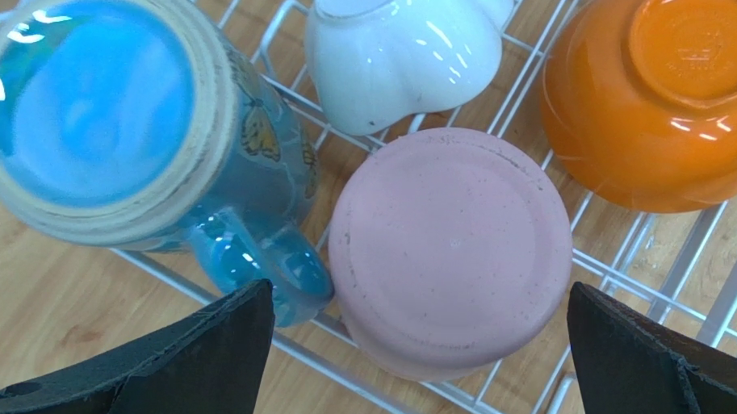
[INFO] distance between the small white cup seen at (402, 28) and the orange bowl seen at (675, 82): 10.9 centimetres.
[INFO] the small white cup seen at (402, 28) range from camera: 20.3 centimetres.
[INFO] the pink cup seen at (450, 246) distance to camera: 12.8 centimetres.
